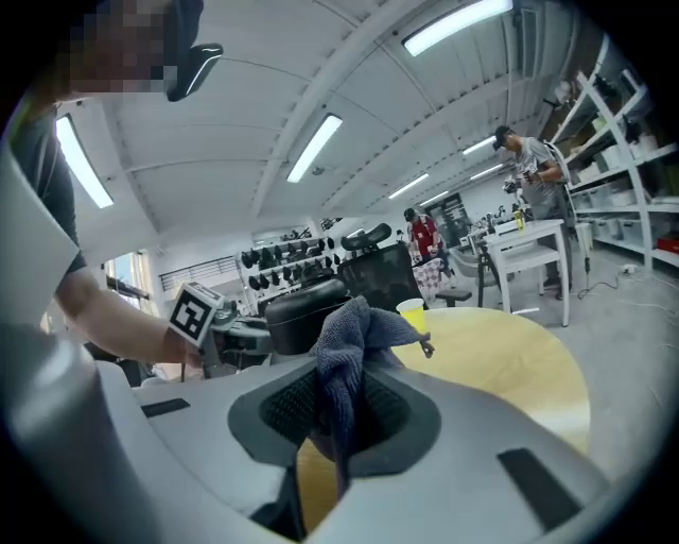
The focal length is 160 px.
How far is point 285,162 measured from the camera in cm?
217.9

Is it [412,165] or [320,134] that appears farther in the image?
[412,165]

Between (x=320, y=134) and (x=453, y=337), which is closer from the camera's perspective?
(x=453, y=337)

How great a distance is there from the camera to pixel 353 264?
43.26 inches

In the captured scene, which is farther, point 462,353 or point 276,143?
point 276,143

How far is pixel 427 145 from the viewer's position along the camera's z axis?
2.669 meters

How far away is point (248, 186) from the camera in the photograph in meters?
2.370

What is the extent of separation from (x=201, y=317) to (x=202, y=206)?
10.847 feet

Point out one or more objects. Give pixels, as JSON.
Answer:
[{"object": "white table", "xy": [525, 250]}, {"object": "cloth", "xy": [350, 340]}, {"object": "kettle", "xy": [302, 315]}]

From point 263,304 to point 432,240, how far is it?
288.2cm

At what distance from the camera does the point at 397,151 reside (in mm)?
2588

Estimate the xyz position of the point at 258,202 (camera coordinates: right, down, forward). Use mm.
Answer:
(-1581, -1415, 2723)

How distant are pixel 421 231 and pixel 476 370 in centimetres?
257.1

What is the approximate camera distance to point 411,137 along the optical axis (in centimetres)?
225.4

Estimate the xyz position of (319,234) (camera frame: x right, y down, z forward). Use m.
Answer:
(-0.546, -1.096, 4.100)

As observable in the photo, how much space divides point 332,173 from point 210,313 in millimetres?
3529

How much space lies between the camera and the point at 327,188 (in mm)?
3490

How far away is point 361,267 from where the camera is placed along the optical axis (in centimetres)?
109.1
